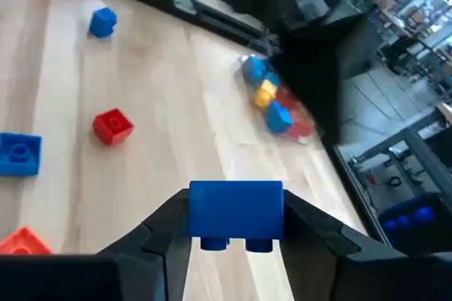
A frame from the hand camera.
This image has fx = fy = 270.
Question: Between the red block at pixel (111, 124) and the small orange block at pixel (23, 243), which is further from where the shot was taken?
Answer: the red block

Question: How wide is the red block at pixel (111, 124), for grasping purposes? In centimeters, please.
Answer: 3.8 centimeters

